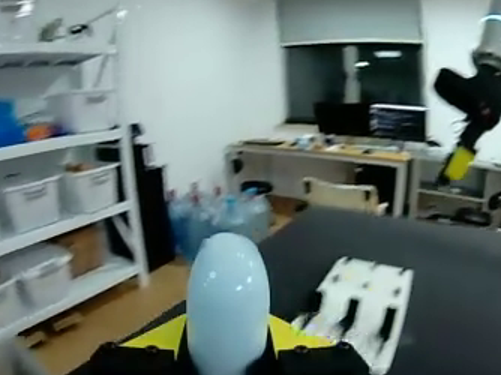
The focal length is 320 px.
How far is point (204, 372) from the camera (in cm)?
8.7
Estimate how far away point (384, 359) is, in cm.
33.7
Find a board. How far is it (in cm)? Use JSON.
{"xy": [368, 296], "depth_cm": 48.4}
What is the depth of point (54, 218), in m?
1.397
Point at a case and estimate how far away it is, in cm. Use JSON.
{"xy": [228, 290], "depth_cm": 8.7}
